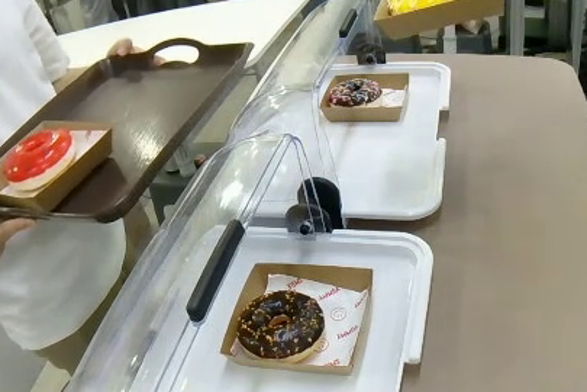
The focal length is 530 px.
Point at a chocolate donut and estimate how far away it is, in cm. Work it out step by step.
Pixel: (281, 325)
Edges: (238, 326), (323, 326)
Span in pixels = 323 - 238 = 85 px
Real span ≈ 9.0 cm
Distance = focal length * real span / span in pixels = 530 * 9.0 / 85 = 56.1 cm
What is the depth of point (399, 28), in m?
0.518
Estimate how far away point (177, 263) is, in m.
0.436
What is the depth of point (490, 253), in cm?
62.7
